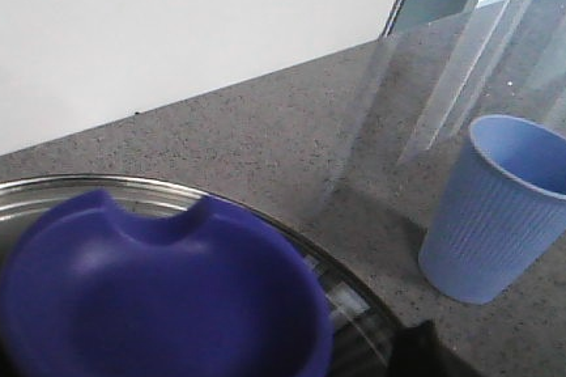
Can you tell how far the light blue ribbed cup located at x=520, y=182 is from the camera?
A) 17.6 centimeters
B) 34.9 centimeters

B

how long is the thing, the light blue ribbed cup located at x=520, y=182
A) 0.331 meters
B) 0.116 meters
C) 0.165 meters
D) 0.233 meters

B

